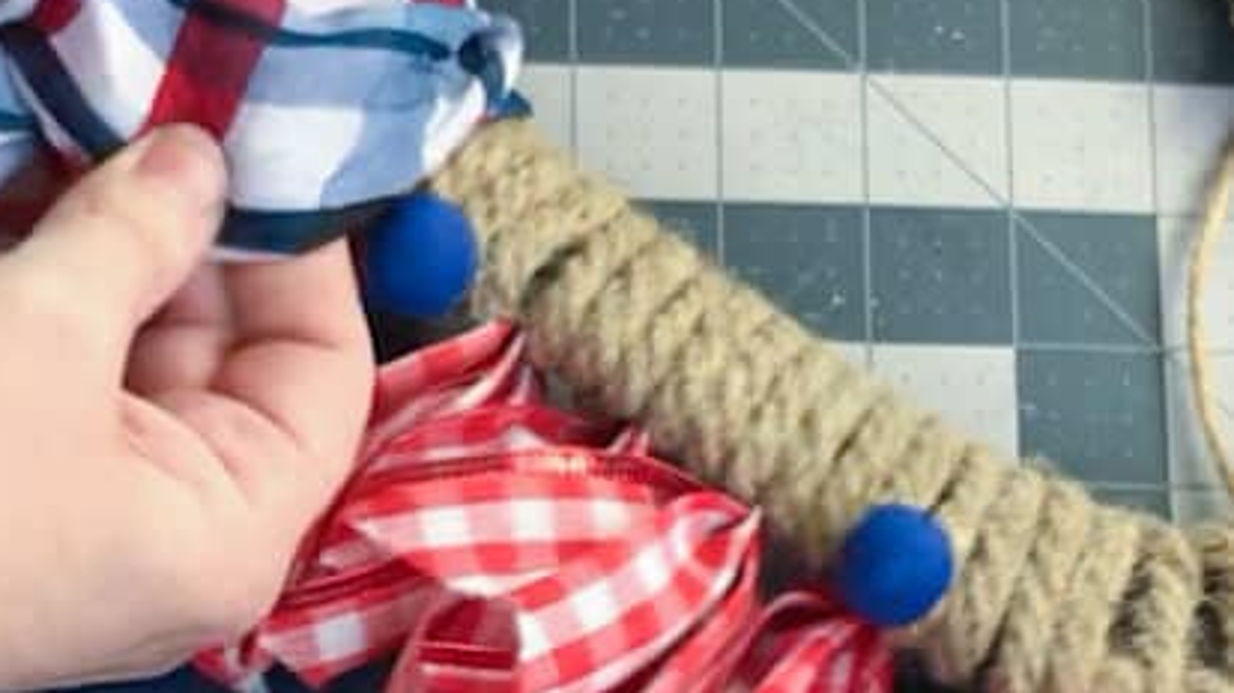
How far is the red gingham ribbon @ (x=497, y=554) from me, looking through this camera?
607 mm
